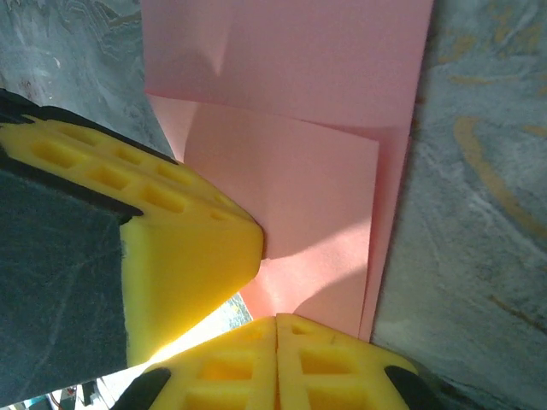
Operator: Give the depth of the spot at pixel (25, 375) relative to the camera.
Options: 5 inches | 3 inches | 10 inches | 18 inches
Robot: 3 inches
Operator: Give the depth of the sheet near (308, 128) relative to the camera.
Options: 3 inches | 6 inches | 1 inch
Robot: 3 inches
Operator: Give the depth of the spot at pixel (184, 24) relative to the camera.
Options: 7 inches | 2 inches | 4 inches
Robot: 4 inches
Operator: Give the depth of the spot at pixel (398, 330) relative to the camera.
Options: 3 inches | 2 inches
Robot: 3 inches
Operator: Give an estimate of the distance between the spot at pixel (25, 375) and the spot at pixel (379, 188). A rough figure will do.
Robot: 3 inches
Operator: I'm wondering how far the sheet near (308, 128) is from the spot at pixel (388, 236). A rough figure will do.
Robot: 1 inch
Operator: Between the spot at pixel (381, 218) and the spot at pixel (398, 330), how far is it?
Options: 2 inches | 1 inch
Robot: 1 inch
